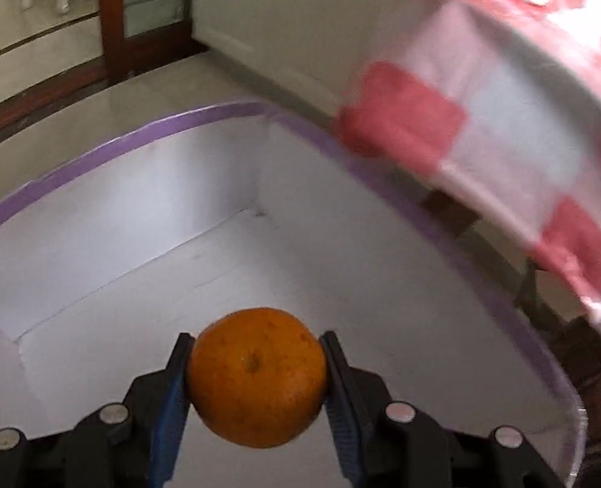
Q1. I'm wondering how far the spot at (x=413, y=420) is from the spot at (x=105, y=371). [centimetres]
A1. 21.7

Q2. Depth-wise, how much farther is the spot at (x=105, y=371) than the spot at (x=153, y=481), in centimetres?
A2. 15.7

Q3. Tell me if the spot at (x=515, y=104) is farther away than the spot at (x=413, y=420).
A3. Yes

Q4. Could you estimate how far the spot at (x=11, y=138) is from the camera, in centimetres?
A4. 88.6

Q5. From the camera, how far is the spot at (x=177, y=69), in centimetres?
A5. 123.2

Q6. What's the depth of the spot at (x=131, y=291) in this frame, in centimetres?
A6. 25.6

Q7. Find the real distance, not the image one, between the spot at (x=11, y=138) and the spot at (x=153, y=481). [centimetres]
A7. 127.0

